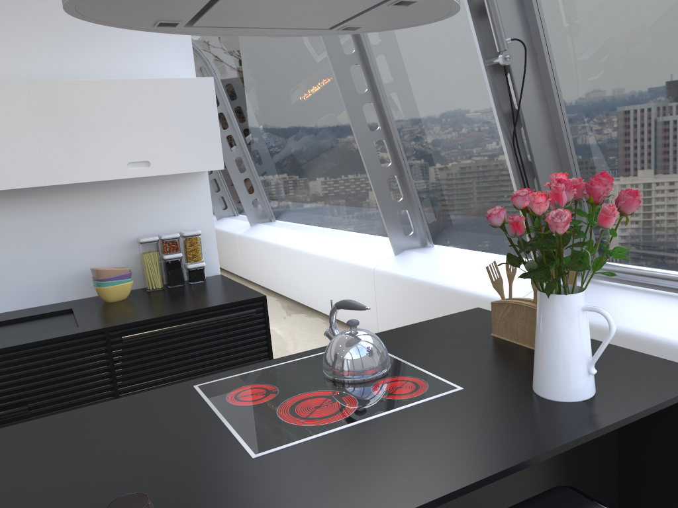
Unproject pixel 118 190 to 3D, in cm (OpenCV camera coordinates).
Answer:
(-129, -37, 344)

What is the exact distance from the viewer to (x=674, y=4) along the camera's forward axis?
2415 mm

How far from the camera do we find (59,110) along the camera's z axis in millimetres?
2944

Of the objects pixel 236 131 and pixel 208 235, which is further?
pixel 236 131

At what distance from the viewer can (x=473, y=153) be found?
3871mm

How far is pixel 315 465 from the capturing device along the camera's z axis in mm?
1339

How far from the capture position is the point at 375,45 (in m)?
4.27

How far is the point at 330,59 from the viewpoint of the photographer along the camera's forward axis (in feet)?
14.0

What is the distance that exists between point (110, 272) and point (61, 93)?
0.95 meters

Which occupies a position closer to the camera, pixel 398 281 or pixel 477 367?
pixel 477 367

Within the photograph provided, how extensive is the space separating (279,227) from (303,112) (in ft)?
5.95

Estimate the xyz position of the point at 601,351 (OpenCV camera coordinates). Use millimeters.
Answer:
(671, 250, 1502)

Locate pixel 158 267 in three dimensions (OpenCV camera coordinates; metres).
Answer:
(-1.05, 0.08, 3.43)

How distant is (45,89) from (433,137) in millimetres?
2464

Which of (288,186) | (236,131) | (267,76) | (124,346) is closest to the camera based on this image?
(124,346)

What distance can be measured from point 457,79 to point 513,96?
18.2 inches

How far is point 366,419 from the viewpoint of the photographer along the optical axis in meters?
1.54

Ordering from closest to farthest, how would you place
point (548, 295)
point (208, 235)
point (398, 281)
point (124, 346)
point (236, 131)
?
point (548, 295), point (124, 346), point (208, 235), point (398, 281), point (236, 131)

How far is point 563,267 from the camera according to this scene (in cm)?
140

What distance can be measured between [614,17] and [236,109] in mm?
5270

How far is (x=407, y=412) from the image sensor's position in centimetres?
156

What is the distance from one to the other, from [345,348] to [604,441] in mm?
905

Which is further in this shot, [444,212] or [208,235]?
[444,212]
